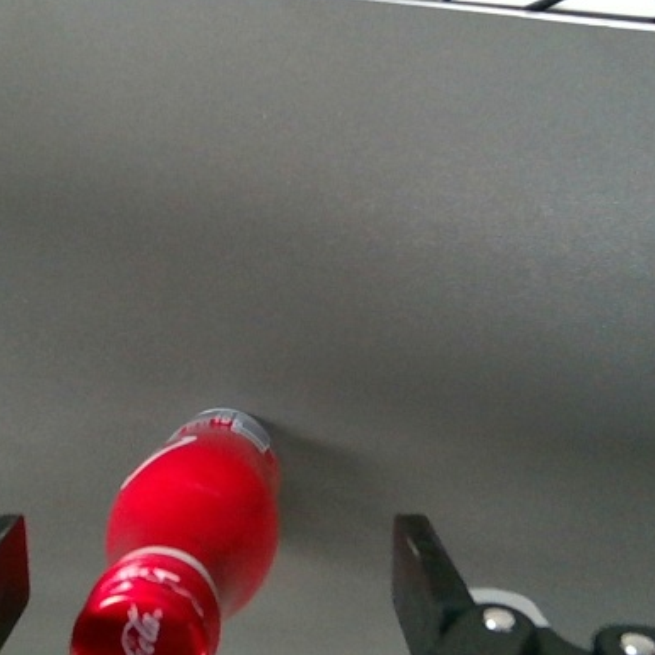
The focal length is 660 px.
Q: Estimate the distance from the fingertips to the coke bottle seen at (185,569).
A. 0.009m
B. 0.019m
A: B
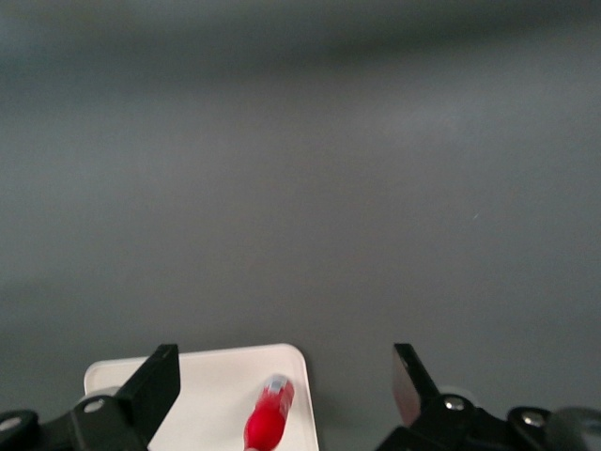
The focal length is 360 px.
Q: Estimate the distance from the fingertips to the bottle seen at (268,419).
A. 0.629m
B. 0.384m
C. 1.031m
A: B
